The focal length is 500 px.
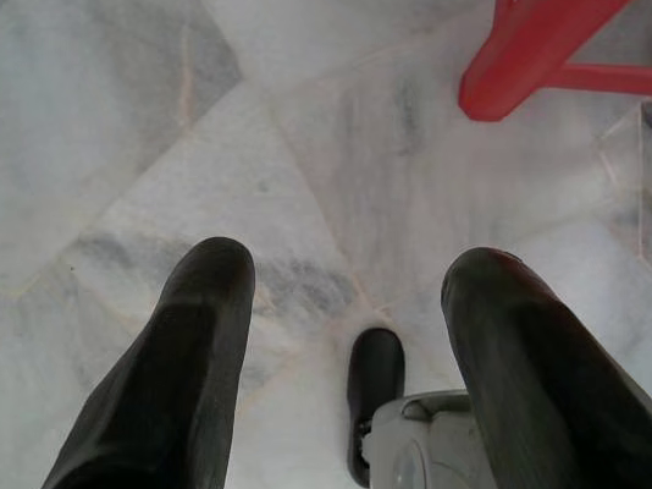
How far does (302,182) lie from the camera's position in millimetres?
677

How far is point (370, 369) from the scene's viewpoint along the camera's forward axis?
62.1cm

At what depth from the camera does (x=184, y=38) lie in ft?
2.313

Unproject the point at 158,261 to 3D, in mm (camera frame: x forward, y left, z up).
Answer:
(674, 230, -23)

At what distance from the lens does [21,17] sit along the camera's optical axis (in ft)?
2.364

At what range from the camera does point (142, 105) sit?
27.45 inches

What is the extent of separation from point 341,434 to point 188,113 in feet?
1.590

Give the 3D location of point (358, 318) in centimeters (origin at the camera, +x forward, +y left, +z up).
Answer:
(65.8, -4.2, -9.8)

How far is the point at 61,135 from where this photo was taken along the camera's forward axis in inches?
27.49

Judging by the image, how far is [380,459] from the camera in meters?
0.372

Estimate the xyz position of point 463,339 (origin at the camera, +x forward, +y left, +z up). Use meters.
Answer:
(0.096, -0.027, -0.018)

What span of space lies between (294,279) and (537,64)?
0.383 metres

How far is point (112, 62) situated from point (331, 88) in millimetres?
317

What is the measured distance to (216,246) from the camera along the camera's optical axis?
0.332 feet

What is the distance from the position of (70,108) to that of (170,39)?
0.174 meters

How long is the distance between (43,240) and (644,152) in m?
0.835

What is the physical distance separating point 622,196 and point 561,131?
0.119 meters

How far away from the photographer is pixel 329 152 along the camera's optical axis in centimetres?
68.0
